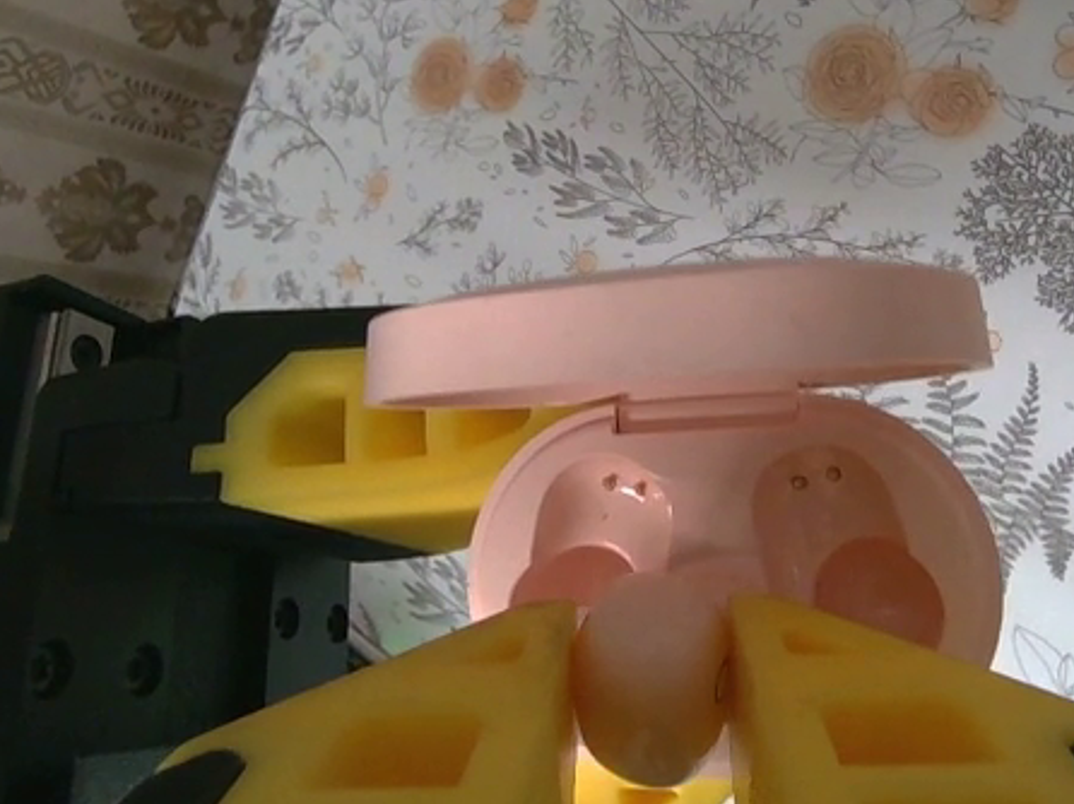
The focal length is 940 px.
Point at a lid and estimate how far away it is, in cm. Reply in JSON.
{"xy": [759, 326], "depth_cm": 7.1}
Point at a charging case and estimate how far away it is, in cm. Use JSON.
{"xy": [711, 470], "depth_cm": 10.4}
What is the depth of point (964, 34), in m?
0.35
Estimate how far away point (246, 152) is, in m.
0.55
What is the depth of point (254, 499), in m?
0.12
